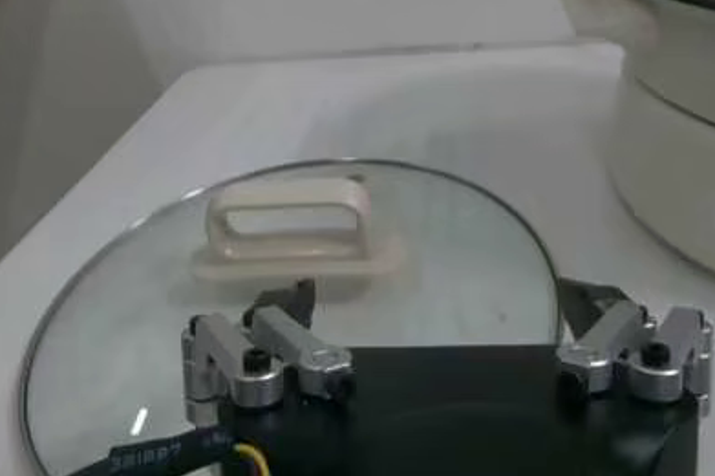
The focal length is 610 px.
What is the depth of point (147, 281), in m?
0.36
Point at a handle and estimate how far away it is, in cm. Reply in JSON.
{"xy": [309, 193], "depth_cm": 31.8}
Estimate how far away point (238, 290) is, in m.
0.35
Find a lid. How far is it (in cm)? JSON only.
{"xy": [463, 292], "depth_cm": 33.1}
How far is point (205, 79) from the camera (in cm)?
66.1
